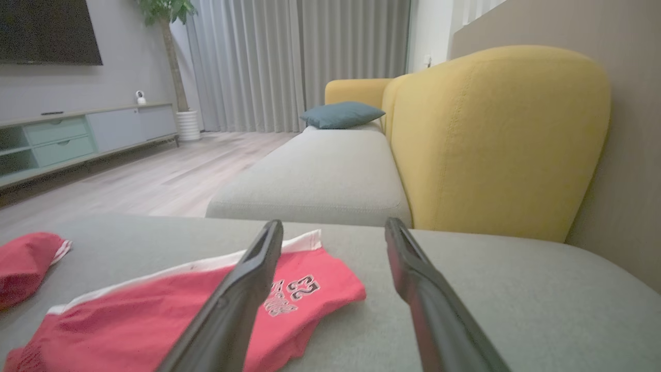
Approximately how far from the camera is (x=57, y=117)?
1.730 m

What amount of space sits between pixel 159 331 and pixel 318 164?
690mm

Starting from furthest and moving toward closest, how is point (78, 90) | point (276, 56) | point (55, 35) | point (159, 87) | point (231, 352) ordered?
point (276, 56)
point (159, 87)
point (78, 90)
point (55, 35)
point (231, 352)

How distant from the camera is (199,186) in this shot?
1.740m

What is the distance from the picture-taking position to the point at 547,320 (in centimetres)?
26.3

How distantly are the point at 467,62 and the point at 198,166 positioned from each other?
2.233 meters

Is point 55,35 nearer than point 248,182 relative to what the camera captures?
No

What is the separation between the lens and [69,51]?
6.532 ft

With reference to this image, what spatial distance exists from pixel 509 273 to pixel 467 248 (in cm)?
6.6

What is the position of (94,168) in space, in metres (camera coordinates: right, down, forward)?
(-2.135, -0.349, 2.222)

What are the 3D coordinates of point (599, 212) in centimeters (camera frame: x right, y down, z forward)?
(52.0, 1.0, 47.1)

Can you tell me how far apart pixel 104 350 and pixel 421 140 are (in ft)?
2.182

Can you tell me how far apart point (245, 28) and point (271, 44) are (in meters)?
0.407

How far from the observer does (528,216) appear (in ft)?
1.667

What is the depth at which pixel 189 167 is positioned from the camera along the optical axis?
85.65 inches

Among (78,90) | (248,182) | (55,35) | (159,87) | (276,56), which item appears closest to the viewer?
(248,182)

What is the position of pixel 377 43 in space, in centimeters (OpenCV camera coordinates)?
(60.0, -209.6, 322.9)

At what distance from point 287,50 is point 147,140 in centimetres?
209.7

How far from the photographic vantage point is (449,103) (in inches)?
19.16

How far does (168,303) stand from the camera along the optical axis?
25.6 centimetres

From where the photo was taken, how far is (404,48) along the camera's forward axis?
3.201 meters

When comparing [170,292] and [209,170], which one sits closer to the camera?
[170,292]

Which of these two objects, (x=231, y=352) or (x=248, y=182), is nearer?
(x=231, y=352)
